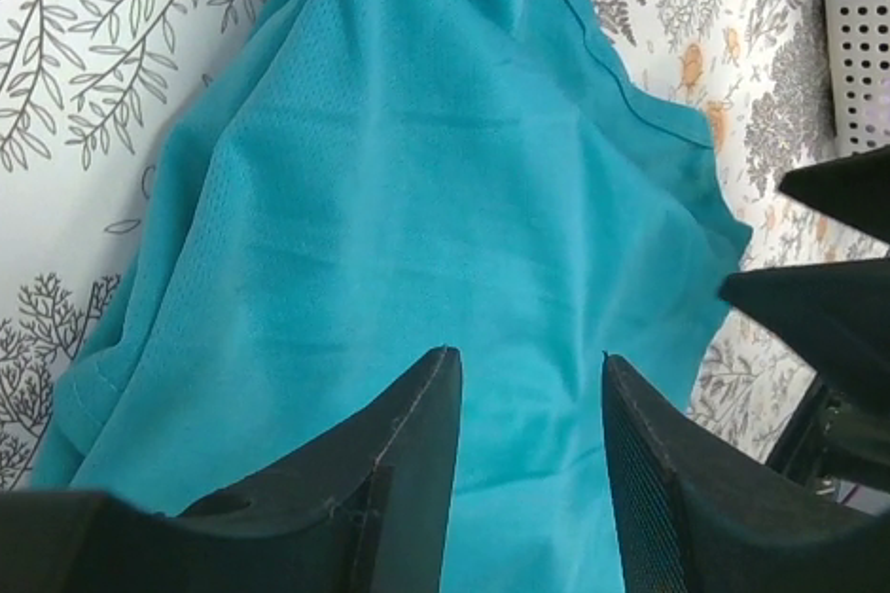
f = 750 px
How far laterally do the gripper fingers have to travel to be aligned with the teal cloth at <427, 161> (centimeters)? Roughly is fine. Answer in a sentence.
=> In the left-right direction, the teal cloth at <427, 161> is displaced from the claw by 3 centimeters left.
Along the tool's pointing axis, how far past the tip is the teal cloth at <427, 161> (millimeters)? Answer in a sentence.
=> For the fingertips to be even with the teal cloth at <427, 161>, the arm must advance 76 millimeters.
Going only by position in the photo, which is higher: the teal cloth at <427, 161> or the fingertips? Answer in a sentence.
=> The teal cloth at <427, 161> is higher in the photo.
